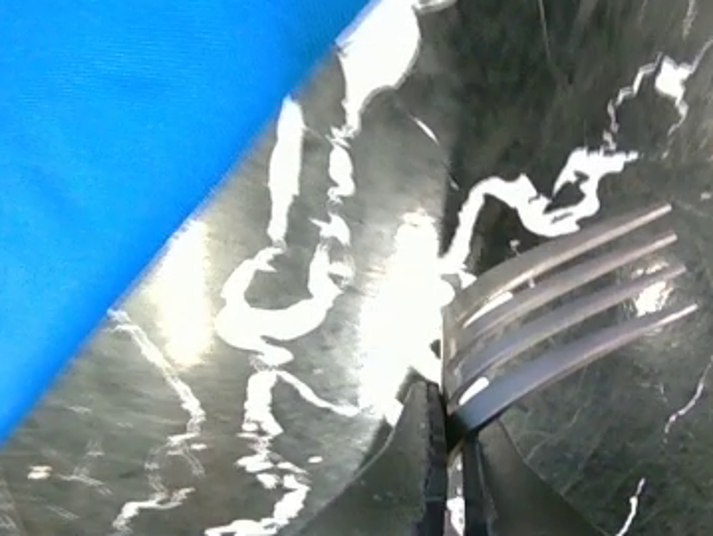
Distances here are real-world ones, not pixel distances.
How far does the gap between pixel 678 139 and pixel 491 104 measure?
0.101 ft

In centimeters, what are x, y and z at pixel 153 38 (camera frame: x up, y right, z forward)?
(3.4, -3.0, 12.2)

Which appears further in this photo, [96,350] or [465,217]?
[96,350]

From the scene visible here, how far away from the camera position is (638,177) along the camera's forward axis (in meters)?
0.128

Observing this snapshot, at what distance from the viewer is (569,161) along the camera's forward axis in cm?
12.8

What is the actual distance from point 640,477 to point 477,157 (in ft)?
0.355

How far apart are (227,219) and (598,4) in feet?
0.257

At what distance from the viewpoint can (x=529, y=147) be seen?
0.419ft

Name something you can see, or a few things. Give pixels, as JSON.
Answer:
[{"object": "fork", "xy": [567, 308]}]

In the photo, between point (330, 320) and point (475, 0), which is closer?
point (475, 0)

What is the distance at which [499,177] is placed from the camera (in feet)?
0.437

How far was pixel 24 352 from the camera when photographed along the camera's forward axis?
0.610 ft

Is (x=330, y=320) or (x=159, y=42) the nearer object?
(x=159, y=42)

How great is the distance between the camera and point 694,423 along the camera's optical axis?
0.172m

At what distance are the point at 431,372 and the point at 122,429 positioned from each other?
0.297 feet

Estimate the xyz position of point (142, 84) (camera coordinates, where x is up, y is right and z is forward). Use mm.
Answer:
(29, -33, 128)

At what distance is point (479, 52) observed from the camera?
0.118m

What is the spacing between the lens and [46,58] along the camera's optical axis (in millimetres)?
129
